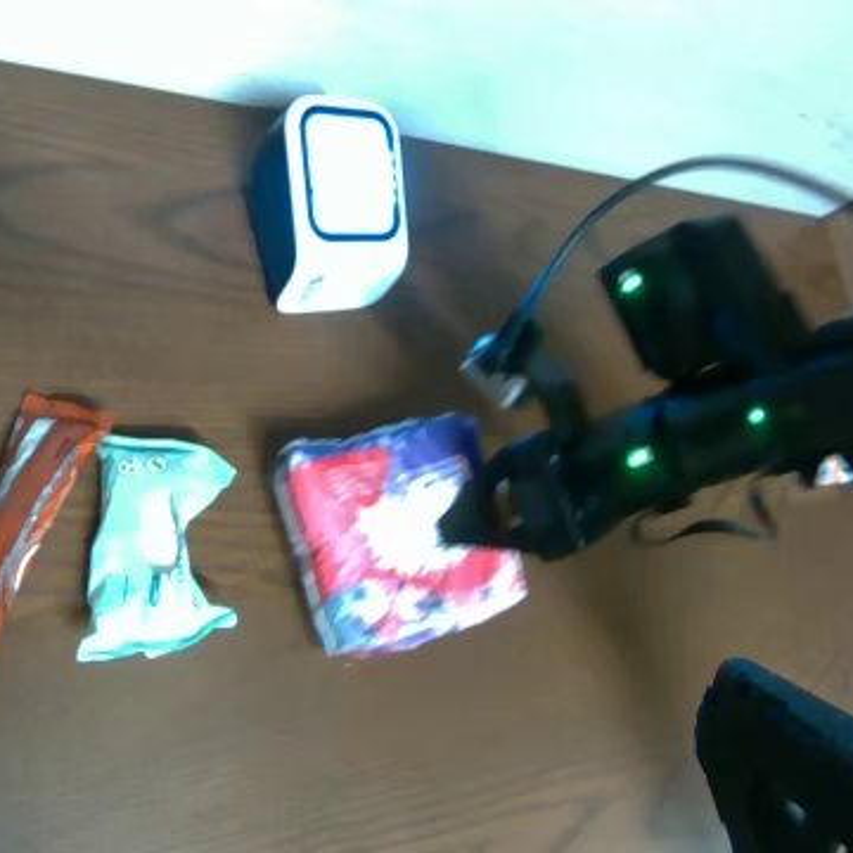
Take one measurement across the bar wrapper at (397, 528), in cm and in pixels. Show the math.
Real size ≈ 12.5 cm
Edge pixels: (369, 434), (431, 638)
Size in pixels = sqrt((431 - 369)^2 + (638 - 434)^2) = 213 px
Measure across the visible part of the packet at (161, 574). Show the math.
Real size ≈ 11.4 cm
Edge pixels: (155, 654), (172, 441)
Size in pixels = sqrt((172 - 155)^2 + (654 - 441)^2) = 214 px
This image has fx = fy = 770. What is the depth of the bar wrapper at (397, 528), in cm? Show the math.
Distance = focal length * real size / size in pixels = 770 * 12.5 / 213 = 45.2 cm
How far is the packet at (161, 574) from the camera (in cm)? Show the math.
Distance = focal length * real size / size in pixels = 770 * 11.4 / 214 = 41.0 cm
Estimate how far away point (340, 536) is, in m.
0.433
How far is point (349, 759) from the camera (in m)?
0.463
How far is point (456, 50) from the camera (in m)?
0.556
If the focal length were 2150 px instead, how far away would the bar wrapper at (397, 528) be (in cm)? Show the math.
Distance = focal length * real size / size in pixels = 2150 * 12.5 / 213 = 126.2 cm
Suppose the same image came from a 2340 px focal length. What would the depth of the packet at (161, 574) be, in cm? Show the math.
Distance = focal length * real size / size in pixels = 2340 * 11.4 / 214 = 124.7 cm
